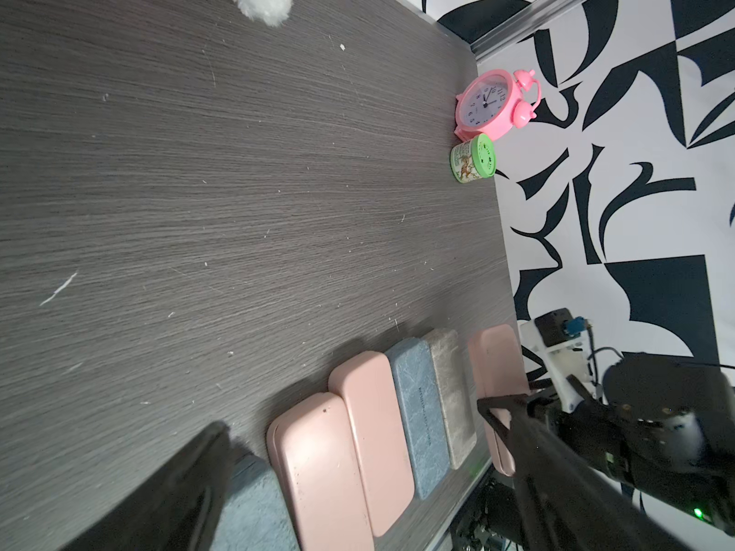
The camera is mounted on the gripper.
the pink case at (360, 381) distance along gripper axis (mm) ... 163
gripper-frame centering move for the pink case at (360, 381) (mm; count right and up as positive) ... [-5, -147]
